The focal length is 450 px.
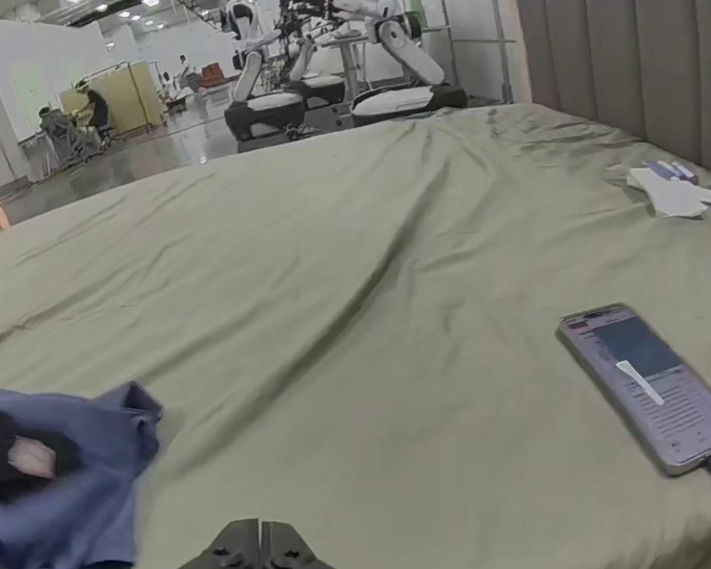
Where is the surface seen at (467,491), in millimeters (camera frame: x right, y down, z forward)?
(64, 107, 219)

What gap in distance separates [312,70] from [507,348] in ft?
18.243

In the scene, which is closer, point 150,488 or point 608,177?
point 150,488

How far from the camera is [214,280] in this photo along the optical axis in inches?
18.73

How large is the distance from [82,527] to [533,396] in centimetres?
28.7

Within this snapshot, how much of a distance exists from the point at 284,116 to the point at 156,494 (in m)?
3.987

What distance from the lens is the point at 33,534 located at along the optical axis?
6.23 inches

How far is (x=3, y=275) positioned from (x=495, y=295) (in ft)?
2.781

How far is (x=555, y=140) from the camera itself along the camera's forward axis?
2.622ft

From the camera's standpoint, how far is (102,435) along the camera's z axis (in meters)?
0.233

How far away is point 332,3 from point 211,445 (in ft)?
8.359

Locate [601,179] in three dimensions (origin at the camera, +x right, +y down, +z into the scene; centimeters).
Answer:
(36.6, -15.8, 59.6)

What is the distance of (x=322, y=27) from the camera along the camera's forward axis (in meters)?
4.509

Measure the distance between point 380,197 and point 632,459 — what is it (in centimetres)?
48.1

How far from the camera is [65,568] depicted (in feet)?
0.529

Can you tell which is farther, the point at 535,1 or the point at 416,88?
the point at 416,88

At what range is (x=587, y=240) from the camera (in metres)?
0.449

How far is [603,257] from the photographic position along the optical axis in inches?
16.33

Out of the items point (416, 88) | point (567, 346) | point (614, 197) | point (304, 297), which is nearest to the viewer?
point (567, 346)

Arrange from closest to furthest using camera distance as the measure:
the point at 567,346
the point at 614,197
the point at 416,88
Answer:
the point at 567,346 < the point at 614,197 < the point at 416,88

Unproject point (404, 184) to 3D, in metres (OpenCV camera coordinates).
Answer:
(0.077, -0.150, 0.669)

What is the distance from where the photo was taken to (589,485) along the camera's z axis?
0.691ft

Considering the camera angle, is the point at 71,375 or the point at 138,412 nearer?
the point at 138,412
